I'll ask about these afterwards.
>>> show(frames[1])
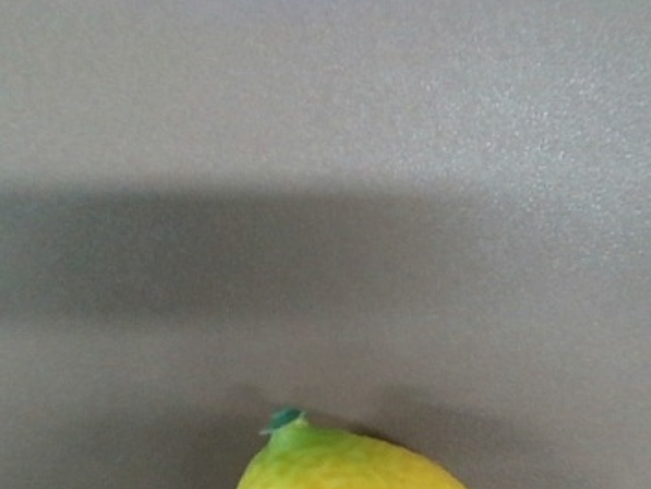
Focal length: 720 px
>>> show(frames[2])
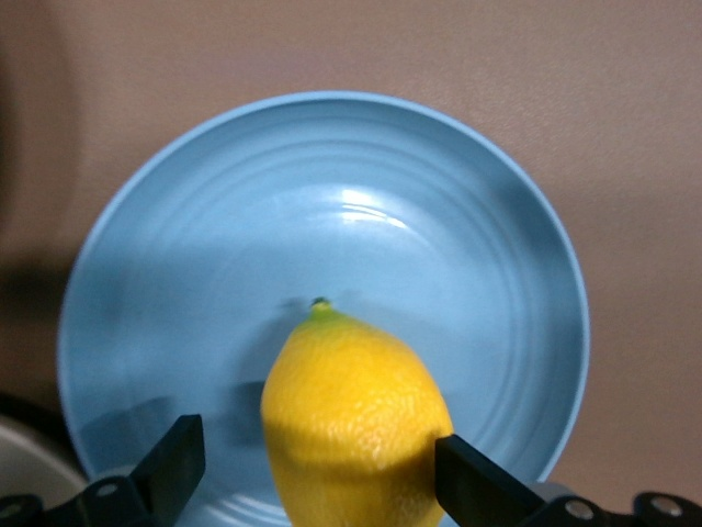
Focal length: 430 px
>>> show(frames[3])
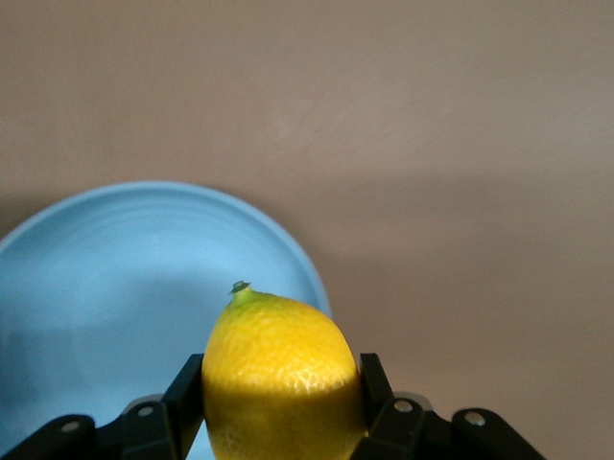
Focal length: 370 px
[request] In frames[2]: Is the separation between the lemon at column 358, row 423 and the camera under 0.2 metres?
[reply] yes
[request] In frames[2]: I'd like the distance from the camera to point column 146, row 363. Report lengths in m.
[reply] 0.163 metres
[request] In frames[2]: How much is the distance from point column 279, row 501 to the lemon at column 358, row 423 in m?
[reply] 0.081 metres
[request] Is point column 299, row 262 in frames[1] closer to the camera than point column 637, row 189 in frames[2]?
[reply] yes
